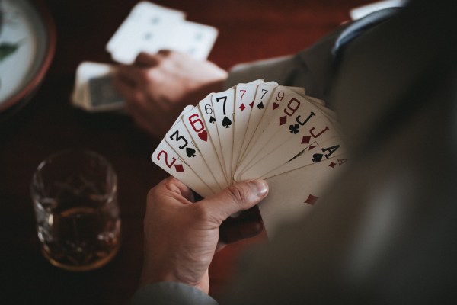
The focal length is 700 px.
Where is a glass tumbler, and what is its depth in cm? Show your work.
Location: (76, 209)
Endpoints: (68, 149), (84, 270)
Size in the image = √((84 − 68)² + (270 − 149)²) = 122 px
Physical size ≈ 10.0 cm
Distance from the camera = focal length × physical size / size in the image = 700 × 10.0 / 122 = 57.4 cm
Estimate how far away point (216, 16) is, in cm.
78.7
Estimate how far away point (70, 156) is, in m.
0.59
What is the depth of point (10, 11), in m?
0.75
